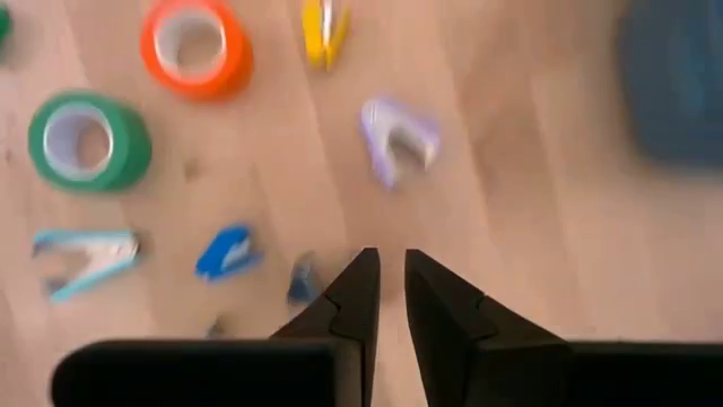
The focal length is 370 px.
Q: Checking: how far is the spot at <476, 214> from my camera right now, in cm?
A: 24.3 centimetres.
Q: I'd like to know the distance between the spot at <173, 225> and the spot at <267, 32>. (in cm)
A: 14.3 centimetres.
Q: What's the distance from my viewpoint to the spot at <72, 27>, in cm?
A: 24.3 centimetres.
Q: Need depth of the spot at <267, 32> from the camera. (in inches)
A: 9.5 inches.
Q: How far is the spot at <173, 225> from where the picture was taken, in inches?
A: 9.7 inches.
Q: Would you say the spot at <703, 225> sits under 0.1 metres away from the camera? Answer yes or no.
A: No.
